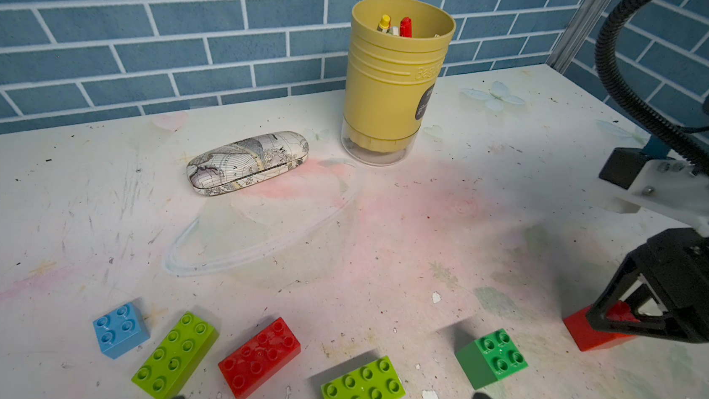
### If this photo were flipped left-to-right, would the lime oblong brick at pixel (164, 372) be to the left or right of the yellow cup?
right

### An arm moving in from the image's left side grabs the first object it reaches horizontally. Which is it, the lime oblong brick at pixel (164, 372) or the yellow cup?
the lime oblong brick

